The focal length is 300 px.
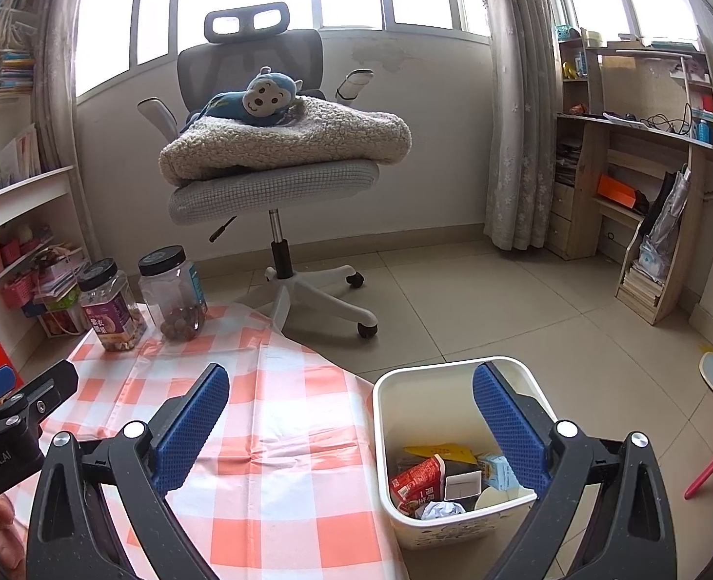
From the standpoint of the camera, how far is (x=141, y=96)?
867mm

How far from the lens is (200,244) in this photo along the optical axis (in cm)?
126.6

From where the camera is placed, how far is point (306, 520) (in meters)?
0.226

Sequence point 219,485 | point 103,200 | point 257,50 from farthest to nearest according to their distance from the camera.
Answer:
point 103,200
point 257,50
point 219,485

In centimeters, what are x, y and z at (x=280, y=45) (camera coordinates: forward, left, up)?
(77.2, 26.6, 85.6)

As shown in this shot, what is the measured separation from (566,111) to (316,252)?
5.376 ft

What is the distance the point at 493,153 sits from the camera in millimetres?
1162

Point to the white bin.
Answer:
[387, 458]

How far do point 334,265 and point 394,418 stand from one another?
3.232ft

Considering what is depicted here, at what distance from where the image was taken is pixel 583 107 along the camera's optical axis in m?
1.027

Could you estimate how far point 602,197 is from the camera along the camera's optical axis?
1.057m

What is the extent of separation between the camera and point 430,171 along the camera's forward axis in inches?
51.93

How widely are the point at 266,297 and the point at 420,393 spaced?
624 mm

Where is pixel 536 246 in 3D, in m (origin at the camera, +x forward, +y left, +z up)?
(1.268, -0.876, 0.206)

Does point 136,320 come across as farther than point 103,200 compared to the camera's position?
No

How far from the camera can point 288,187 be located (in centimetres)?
53.6

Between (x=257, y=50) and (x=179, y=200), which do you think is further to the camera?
(x=257, y=50)

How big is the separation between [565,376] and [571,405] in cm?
10.6
